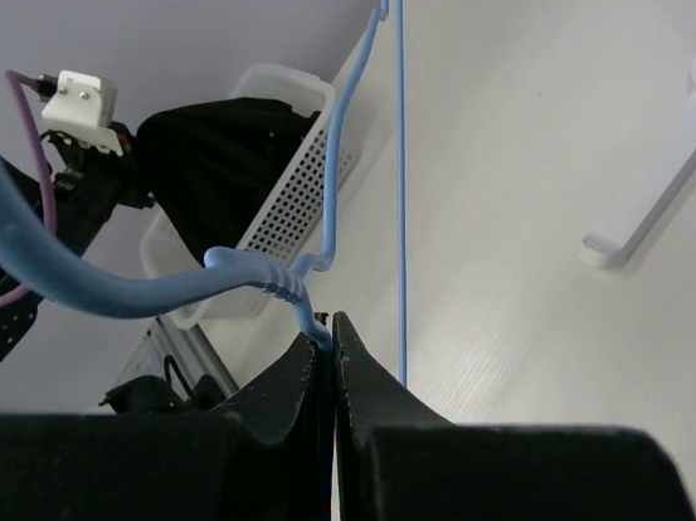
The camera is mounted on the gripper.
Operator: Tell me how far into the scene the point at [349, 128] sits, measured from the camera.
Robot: It's about 27.2 in away.
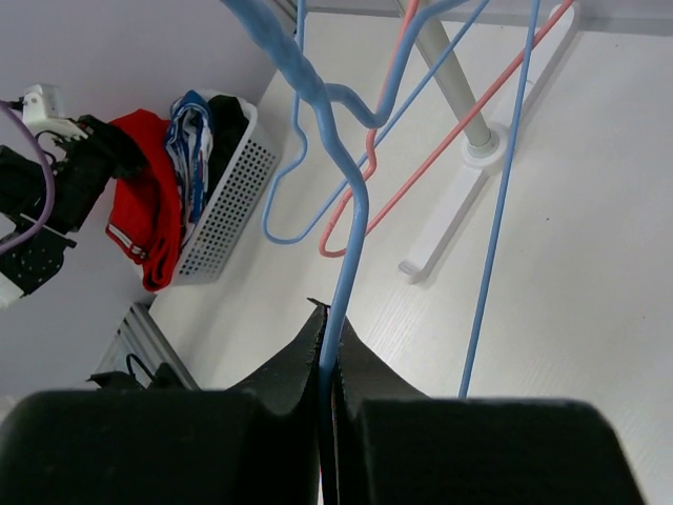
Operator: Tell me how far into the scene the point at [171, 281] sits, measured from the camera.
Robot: It's about 24.6 in away.
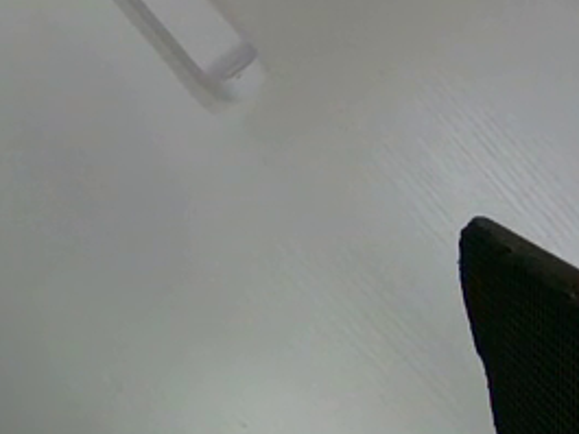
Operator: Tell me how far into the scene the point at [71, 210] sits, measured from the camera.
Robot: It's about 17.5 in away.
